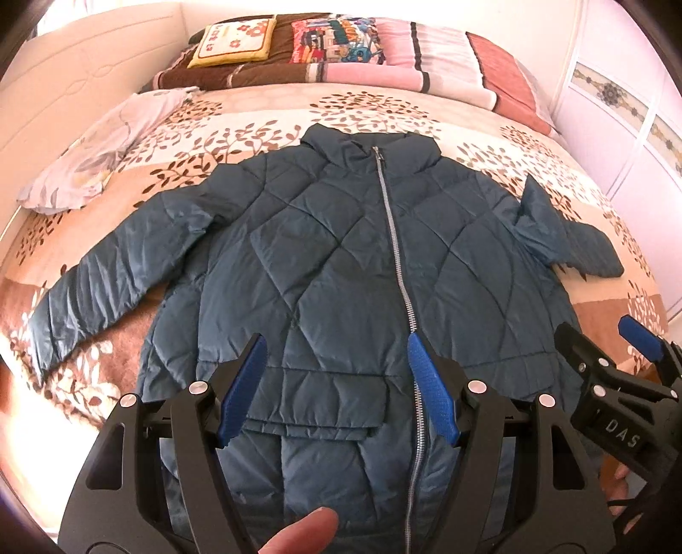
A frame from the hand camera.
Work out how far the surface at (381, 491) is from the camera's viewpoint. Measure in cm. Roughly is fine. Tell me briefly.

17 centimetres.

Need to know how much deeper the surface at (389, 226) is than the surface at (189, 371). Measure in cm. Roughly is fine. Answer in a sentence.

The surface at (389, 226) is farther by 13 centimetres.

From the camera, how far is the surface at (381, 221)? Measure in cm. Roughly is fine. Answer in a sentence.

The camera is 33 centimetres from the surface at (381, 221).

